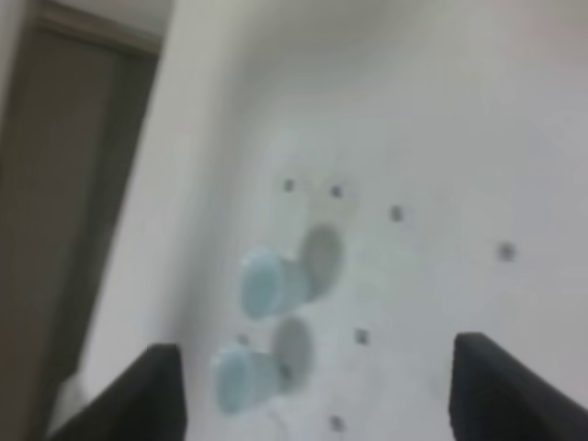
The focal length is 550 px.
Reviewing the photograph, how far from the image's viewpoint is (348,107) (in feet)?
1.420

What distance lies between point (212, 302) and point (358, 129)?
0.815 feet

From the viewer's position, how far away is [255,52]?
0.589 m

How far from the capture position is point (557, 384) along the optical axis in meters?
0.263

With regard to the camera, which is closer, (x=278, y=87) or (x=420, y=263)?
(x=420, y=263)

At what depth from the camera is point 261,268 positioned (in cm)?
41.8

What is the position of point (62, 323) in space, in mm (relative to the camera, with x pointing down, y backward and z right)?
(276, -1554, -639)

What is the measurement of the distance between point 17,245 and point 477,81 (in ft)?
4.773

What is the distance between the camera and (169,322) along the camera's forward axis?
25.43 inches

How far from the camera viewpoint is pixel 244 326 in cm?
50.3

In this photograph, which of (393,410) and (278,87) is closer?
(393,410)

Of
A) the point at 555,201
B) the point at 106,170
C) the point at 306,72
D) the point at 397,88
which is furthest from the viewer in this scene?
the point at 106,170

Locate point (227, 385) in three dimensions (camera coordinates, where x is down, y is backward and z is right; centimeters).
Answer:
(12.4, -42.7, -5.0)

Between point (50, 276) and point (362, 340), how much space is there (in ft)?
4.489

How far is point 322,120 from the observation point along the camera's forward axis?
1.508 feet

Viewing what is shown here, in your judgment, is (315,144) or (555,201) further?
(315,144)

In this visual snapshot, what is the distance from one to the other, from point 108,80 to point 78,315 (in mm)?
658

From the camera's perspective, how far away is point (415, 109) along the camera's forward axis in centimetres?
37.1

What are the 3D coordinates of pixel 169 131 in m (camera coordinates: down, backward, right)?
(-0.127, -0.763, -0.168)

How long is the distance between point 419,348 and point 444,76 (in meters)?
0.172

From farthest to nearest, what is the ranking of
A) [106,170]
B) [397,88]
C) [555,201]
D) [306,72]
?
1. [106,170]
2. [306,72]
3. [397,88]
4. [555,201]

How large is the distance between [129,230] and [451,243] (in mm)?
609

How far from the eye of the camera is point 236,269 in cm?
53.6
